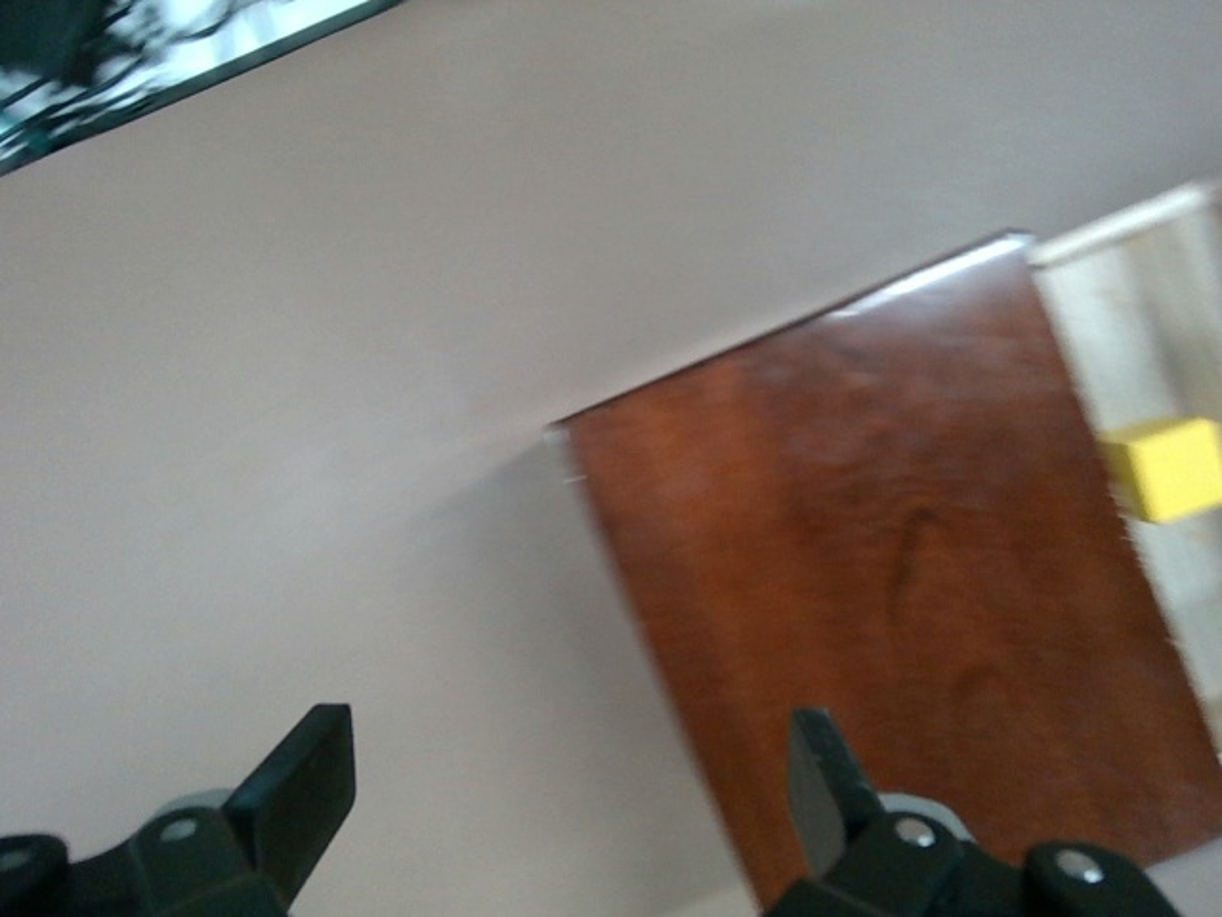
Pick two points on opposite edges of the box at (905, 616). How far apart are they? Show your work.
Real span: about 25.1 cm
Edges: (674, 707), (1125, 532)
Span in pixels = sqrt((1125 - 674)^2 + (707 - 532)^2) = 484 px
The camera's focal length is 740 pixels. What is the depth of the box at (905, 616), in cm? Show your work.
Depth = focal length * real span / span in pixels = 740 * 25.1 / 484 = 38.4 cm
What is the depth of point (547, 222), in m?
0.582
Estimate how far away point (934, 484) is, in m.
0.379
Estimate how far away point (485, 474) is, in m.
0.596
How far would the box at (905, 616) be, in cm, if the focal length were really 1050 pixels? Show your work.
Depth = focal length * real span / span in pixels = 1050 * 25.1 / 484 = 54.5 cm
